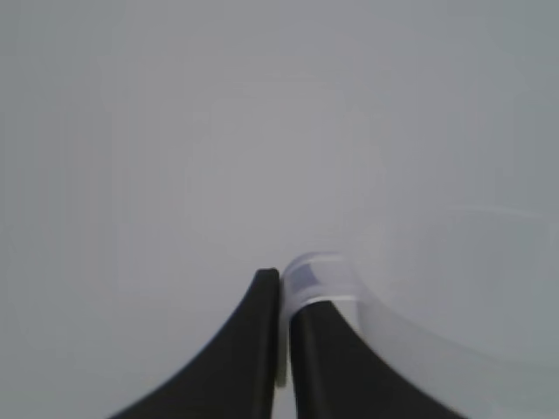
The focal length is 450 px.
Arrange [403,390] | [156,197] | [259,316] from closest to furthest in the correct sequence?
1. [403,390]
2. [259,316]
3. [156,197]

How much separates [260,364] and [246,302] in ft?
0.078

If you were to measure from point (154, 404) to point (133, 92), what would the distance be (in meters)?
0.283

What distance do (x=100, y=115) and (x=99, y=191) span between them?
52mm

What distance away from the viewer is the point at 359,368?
2.95 inches

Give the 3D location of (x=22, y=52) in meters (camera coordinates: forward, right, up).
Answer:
(0.311, -0.180, 0.099)

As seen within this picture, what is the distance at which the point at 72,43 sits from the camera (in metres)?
0.314

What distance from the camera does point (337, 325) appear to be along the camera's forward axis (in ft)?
0.298

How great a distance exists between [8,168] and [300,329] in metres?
0.289

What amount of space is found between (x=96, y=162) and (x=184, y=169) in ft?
0.195

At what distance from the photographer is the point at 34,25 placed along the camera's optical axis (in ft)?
1.028

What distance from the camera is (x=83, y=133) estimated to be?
0.308 m

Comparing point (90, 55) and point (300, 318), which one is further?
point (90, 55)

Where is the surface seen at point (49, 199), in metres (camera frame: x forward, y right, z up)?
(0.304, -0.158, -0.001)

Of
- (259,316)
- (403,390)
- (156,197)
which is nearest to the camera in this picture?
(403,390)

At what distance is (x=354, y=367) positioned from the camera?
75mm

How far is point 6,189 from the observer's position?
0.303 meters

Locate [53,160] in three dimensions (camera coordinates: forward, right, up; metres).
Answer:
(0.306, -0.156, 0.025)

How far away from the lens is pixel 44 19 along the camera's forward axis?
12.38 inches

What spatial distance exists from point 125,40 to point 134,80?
1.17 inches

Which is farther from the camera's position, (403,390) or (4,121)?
(4,121)

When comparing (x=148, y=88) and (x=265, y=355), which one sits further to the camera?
(x=148, y=88)

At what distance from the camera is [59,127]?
1.010 feet
